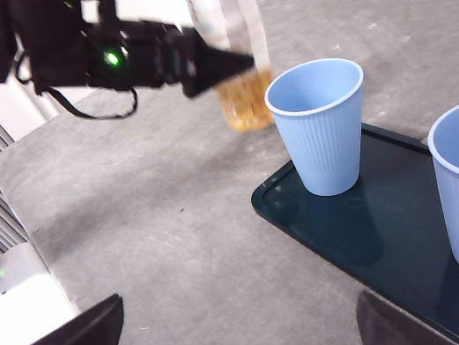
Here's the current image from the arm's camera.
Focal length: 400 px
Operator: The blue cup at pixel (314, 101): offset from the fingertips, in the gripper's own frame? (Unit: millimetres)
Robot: 70 millimetres to the right; 32 millimetres up; 284 millimetres forward
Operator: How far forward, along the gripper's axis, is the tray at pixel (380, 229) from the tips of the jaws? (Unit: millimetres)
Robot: 211 millimetres
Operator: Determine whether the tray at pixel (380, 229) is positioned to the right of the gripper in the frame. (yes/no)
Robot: Yes
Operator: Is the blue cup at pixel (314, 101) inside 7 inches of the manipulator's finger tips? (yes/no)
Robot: No
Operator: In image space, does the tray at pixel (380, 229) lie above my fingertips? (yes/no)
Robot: Yes
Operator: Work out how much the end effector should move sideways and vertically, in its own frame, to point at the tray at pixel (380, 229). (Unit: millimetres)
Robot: 121 millimetres to the right; 68 millimetres down
